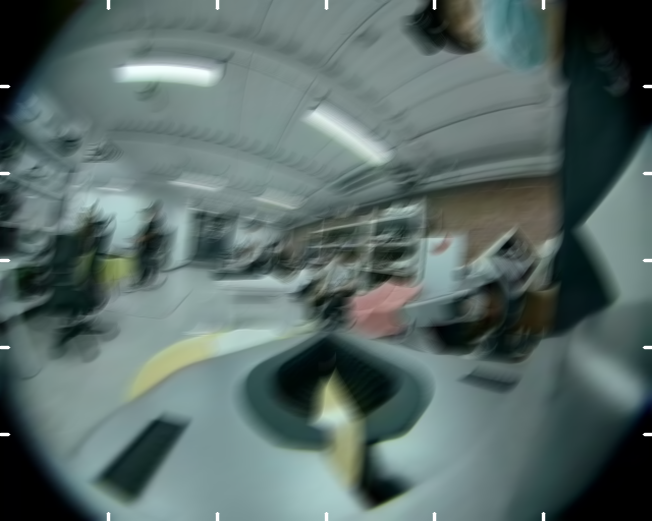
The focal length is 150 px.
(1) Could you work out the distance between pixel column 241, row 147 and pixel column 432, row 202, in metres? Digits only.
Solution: 3.94
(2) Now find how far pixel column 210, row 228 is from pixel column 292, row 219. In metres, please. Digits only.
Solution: 3.16
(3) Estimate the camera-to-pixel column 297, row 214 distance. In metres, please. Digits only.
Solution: 5.91
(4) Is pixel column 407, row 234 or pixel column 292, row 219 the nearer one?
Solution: pixel column 407, row 234
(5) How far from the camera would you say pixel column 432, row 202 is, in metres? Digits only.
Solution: 2.64
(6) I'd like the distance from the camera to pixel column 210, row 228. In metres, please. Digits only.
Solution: 4.88
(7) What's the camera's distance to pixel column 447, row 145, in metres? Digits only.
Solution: 1.80
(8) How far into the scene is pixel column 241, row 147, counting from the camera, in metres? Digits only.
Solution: 2.44
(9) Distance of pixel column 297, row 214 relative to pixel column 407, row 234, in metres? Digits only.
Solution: 4.48
